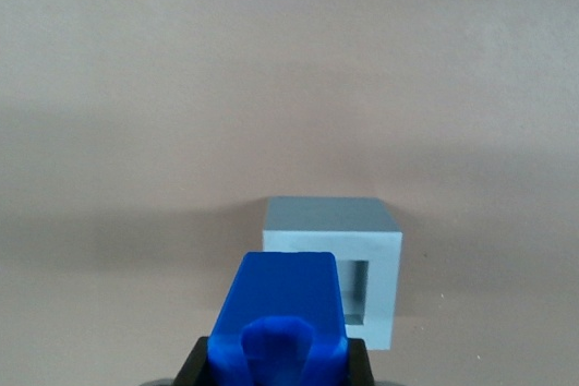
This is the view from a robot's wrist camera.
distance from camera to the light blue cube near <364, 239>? The depth is 27.4 centimetres.
